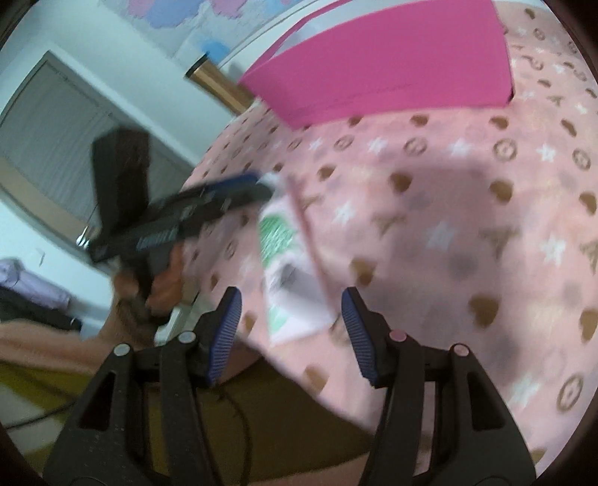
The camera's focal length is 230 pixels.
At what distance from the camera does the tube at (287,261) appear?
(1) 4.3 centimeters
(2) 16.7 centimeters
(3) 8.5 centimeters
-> 2
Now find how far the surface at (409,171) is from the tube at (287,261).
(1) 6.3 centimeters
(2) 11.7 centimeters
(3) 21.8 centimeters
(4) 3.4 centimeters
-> 2
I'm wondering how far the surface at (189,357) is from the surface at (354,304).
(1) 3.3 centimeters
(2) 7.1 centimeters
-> 2
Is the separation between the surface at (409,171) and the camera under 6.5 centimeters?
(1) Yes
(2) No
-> 2
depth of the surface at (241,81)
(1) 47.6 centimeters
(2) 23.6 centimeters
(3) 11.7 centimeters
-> 2
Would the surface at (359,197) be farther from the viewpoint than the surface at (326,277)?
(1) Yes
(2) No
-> 1
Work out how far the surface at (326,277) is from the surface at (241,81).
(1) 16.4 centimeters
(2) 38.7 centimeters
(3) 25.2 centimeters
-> 3
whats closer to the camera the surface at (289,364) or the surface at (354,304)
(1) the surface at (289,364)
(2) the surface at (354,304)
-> 2
